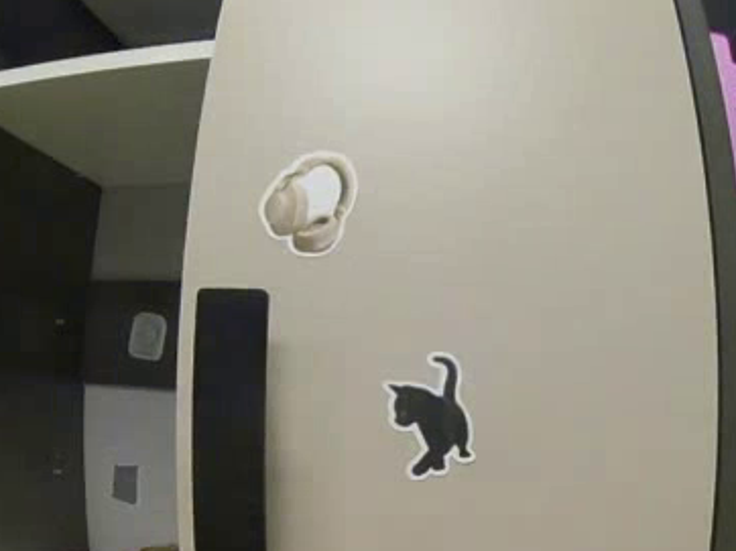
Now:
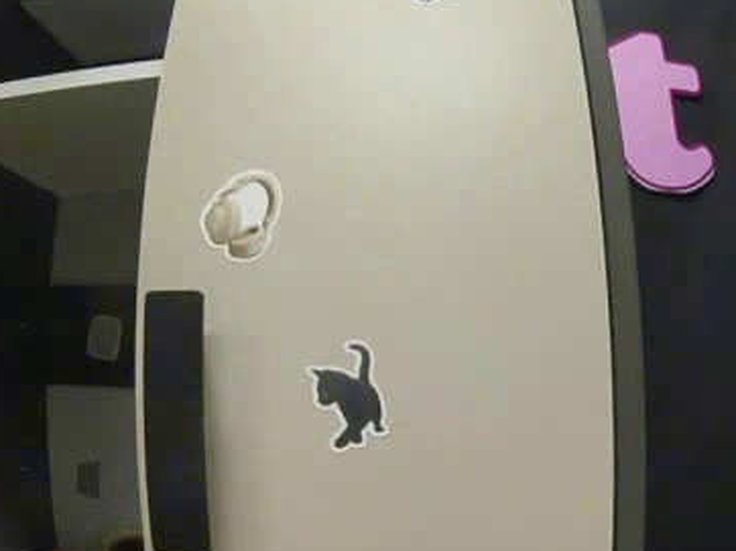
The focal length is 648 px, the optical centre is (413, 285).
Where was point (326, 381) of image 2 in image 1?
[405, 398]
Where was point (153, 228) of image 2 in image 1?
[203, 216]
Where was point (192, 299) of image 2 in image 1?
[254, 299]
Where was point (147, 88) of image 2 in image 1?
[197, 70]
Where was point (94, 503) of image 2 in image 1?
[131, 509]
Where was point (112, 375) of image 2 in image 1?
[156, 376]
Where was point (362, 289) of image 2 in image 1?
[445, 287]
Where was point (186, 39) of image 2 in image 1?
[241, 18]
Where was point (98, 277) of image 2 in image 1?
[143, 272]
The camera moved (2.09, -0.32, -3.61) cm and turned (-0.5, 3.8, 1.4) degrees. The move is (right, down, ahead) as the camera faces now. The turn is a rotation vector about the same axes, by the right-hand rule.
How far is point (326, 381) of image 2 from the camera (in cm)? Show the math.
Match in image 1: (405, 398)
Lens distortion: too large to triangulate
Depth by eye ≈ 31.6 cm
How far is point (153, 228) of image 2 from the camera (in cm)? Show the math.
Match in image 1: (203, 216)
Lens distortion: too large to triangulate
Depth by eye ≈ 33.3 cm
